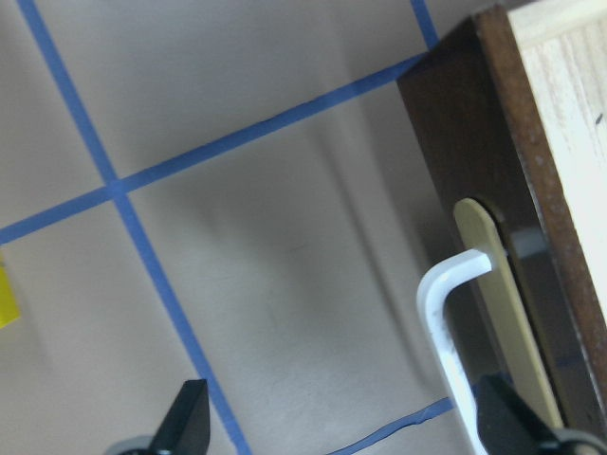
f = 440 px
To line the gripper up with the white bar handle, it needs to move 52 millimeters to the right.
The distance from the camera to the white bar handle is 173 millimeters.
